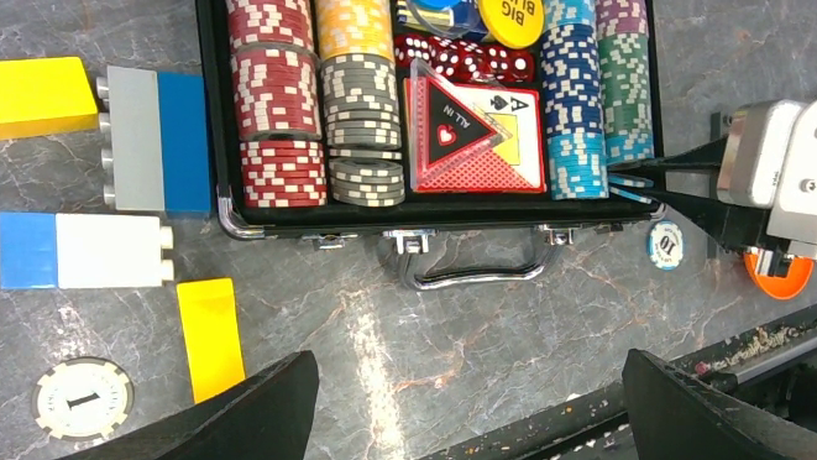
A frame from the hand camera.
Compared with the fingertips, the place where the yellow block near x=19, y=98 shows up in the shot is higher.
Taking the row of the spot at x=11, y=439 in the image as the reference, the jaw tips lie above it.
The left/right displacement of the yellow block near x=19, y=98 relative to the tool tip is 19 cm to the left.
